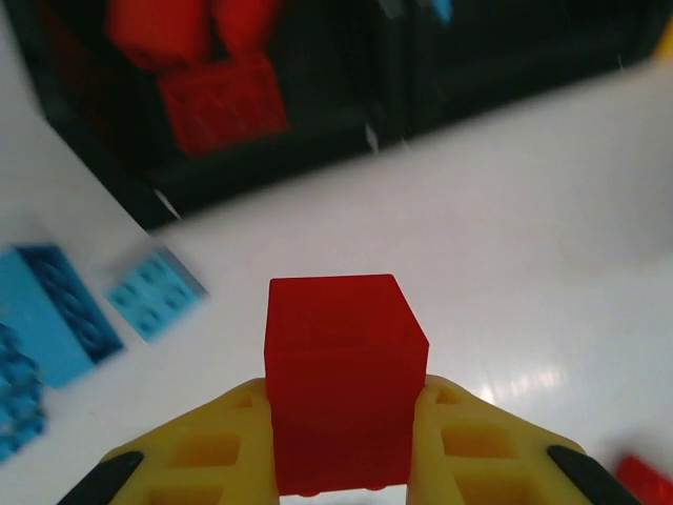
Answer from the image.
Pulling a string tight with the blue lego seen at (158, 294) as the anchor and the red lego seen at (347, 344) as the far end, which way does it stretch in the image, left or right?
right
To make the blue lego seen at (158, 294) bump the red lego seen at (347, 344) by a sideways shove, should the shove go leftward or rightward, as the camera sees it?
rightward
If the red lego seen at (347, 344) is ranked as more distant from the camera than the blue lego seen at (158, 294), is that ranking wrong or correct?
wrong
